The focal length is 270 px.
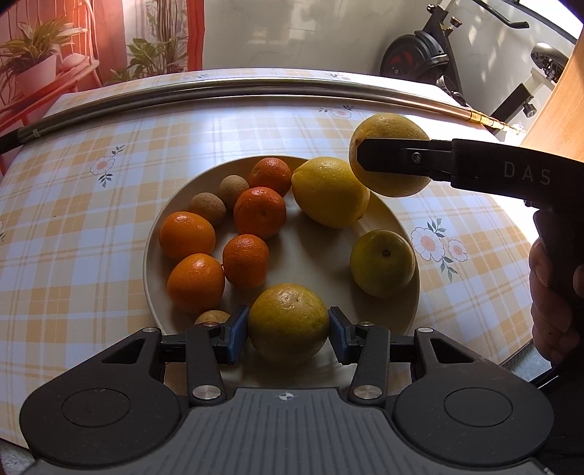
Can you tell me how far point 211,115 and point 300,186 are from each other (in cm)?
19.8

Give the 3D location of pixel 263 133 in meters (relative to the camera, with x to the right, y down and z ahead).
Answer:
(-0.028, -0.133, 0.300)

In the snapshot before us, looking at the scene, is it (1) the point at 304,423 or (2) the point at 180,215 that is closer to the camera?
(1) the point at 304,423

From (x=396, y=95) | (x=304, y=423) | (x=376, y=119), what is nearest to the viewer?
(x=304, y=423)

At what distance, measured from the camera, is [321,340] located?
0.421 ft

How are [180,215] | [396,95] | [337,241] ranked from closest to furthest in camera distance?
[180,215], [337,241], [396,95]

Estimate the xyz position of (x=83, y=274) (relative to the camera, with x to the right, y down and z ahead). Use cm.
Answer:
(-16.6, 2.2, 17.7)

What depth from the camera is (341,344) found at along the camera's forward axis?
0.106 meters

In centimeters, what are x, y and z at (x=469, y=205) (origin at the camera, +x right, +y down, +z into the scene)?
(22.8, -5.3, 28.5)

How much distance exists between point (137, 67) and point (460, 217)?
1059 mm

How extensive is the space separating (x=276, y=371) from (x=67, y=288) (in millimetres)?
178

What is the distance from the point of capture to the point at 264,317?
12.6 cm

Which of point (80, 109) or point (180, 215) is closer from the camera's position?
point (180, 215)

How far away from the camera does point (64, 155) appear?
248mm

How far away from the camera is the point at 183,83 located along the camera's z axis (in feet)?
1.014

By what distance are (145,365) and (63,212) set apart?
239 millimetres

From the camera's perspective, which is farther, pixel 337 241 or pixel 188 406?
pixel 337 241

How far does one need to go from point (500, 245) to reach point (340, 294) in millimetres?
230

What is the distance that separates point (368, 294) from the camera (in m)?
0.195

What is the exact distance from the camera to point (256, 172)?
8.36 inches

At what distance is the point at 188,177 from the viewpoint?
0.812ft

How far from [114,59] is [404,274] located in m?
1.024

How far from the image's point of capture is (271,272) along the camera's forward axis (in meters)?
0.198
